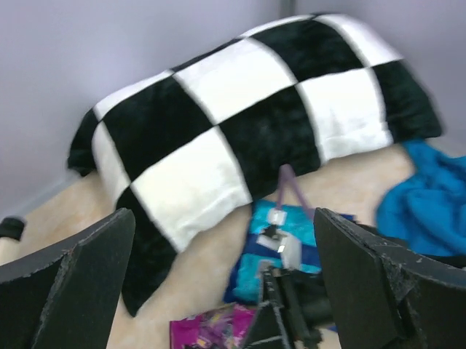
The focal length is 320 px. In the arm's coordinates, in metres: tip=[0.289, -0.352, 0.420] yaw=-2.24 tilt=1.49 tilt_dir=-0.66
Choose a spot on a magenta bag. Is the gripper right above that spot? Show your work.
Magenta bag: at (212, 330)
Where the gripper would land: (249, 324)
Offset right in the picture ~ -0.051 m
Offset up in the picture ~ 0.002 m
Picture right, in the arm's axes = (cos(yaw), sin(yaw)) = (cos(-2.24), sin(-2.24)) = (-0.620, -0.784)
Picture up, in the arm's axes = (-sin(yaw), cos(yaw)) = (0.784, -0.620)
Move = offset right * picture right + offset up * picture up = -0.051 * (-0.620, -0.784) + 0.002 * (0.784, -0.620) = (0.033, 0.039) m
Goal = tip + move = (0.289, -0.352) + (0.033, 0.039) = (0.322, -0.313) m
Length of the move = sqrt(0.033**2 + 0.039**2) = 0.051 m
Lined up (within 0.02 m)? 0.051 >= 0.02, so no
